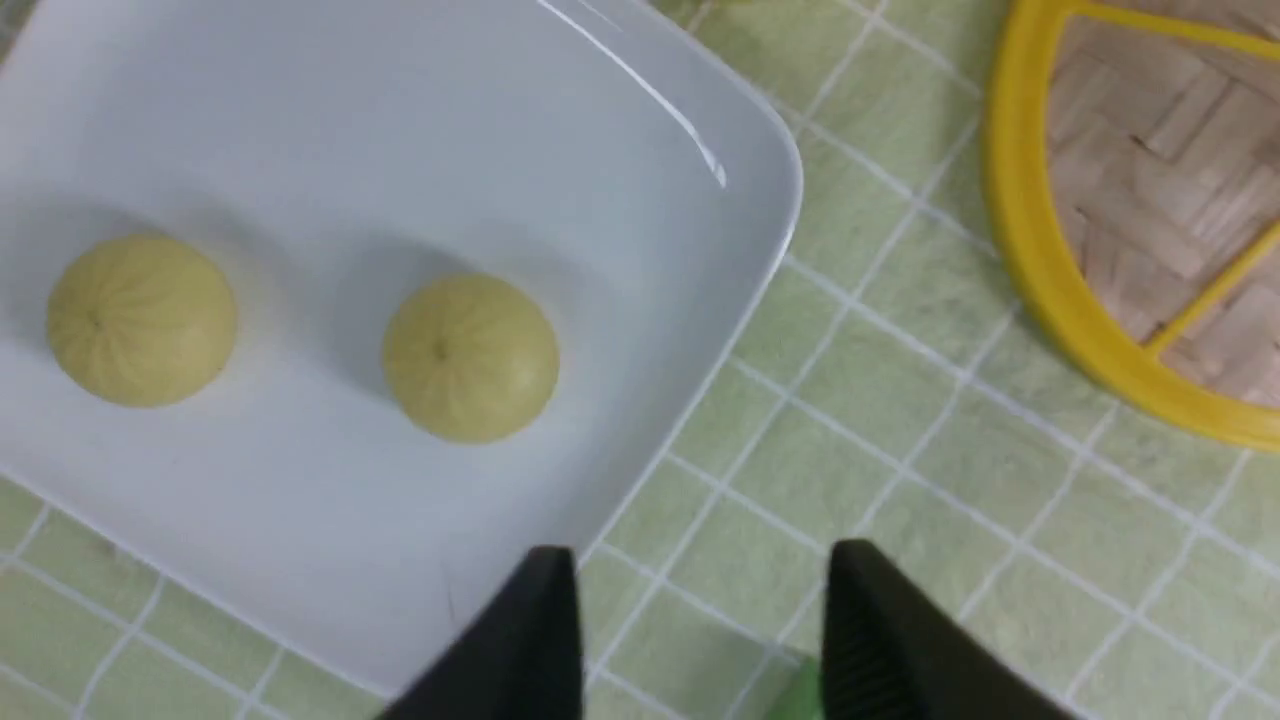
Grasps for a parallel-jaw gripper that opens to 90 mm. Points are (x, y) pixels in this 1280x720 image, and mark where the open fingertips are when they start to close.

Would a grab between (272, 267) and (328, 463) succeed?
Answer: No

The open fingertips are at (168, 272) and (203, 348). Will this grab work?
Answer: No

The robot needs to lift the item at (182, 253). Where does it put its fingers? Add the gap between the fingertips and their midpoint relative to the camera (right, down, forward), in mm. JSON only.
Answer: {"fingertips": [[149, 202], [184, 430]], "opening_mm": 75, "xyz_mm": [-160, -19, 297]}

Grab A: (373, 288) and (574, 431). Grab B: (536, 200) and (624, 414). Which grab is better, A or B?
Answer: A

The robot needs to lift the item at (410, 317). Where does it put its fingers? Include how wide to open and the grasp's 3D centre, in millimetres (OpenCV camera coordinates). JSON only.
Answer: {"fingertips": [[430, 248], [530, 457]], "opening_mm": 75, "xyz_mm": [-58, -7, 295]}

